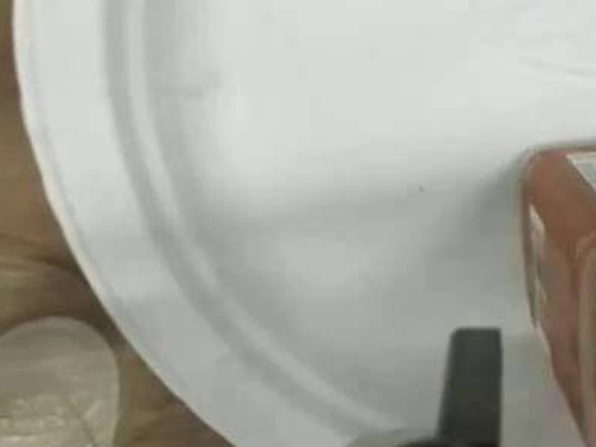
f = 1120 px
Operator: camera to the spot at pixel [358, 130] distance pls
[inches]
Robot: roughly 9.5 inches
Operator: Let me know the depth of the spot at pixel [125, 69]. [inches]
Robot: roughly 8.8 inches
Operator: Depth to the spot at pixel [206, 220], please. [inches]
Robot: roughly 9.4 inches
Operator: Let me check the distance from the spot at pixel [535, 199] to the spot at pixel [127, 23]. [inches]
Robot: roughly 3.3 inches
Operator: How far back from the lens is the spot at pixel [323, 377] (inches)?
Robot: roughly 9.7 inches
